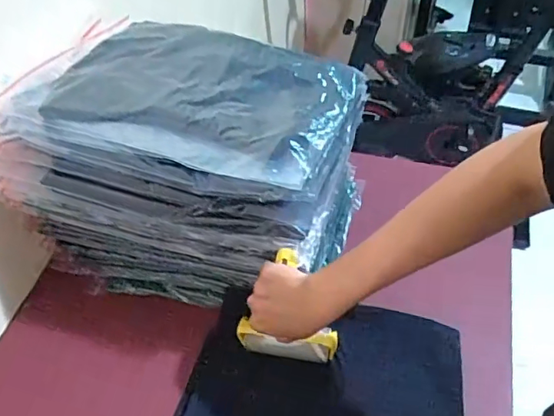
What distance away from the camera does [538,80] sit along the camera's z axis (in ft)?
7.289

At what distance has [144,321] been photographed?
702mm

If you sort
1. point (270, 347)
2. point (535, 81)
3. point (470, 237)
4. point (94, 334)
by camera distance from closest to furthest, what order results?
point (470, 237) < point (270, 347) < point (94, 334) < point (535, 81)

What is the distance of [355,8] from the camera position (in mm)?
1766

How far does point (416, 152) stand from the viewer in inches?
75.50

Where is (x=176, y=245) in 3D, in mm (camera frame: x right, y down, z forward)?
(-117, 44, 617)

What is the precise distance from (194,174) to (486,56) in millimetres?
1598

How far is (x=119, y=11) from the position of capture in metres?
1.848

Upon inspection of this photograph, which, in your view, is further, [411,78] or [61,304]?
[411,78]

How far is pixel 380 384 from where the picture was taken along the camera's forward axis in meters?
0.617

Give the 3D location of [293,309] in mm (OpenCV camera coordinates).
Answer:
(15, 97, 501)

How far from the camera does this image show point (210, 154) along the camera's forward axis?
20.90 inches

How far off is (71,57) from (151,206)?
0.249m

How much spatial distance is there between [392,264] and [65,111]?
0.378 metres

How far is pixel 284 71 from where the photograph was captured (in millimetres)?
660

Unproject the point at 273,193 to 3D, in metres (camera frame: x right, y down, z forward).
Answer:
(-0.003, -0.014, 0.495)

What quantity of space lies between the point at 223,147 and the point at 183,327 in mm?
273

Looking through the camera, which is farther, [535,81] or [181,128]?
[535,81]

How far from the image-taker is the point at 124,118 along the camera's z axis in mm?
567

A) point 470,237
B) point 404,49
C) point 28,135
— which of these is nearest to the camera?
point 470,237

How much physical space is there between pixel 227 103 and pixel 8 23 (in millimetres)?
1559

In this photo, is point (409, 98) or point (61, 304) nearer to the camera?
point (61, 304)

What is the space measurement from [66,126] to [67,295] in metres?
0.293
